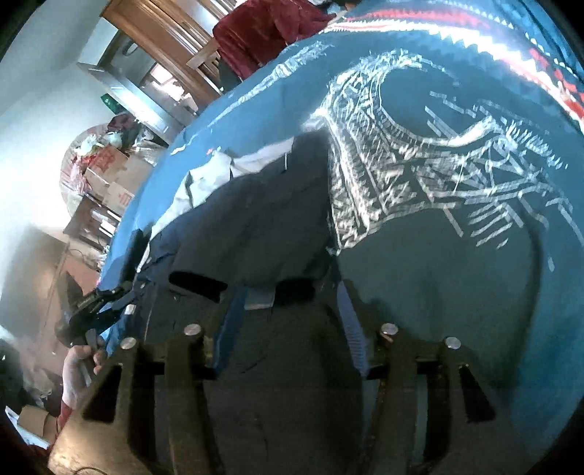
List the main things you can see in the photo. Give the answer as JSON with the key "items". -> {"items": ["patterned bedspread", "dark garment", "black gripper fingers", "robot arm", "wall"]}
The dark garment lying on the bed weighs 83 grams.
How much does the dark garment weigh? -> 83 grams
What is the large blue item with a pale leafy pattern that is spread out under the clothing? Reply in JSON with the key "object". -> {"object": "bedspread"}
how far away is point <268, 362> from the camera in this shot
No need to be exact. -> 14 centimetres
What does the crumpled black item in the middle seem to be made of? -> Fabric
